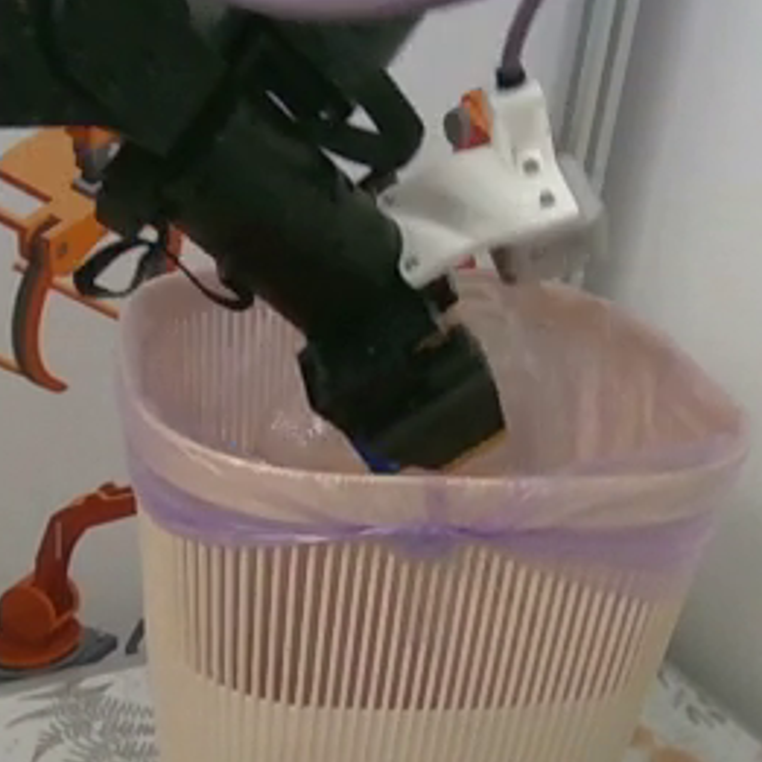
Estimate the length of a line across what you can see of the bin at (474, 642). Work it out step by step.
Physical size: about 21.3 cm
Opposite edges: (151, 651), (671, 637)
Size in pixels = sqrt((671 - 151)^2 + (651 - 637)^2) = 520 px
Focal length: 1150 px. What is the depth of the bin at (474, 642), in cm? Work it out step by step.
Depth = focal length * physical size / size in pixels = 1150 * 21.3 / 520 = 47.1 cm
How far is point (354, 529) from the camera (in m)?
0.401
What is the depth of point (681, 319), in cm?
84.5
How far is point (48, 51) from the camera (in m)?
0.330
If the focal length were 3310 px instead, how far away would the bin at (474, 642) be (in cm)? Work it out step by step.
Depth = focal length * physical size / size in pixels = 3310 * 21.3 / 520 = 135.6 cm
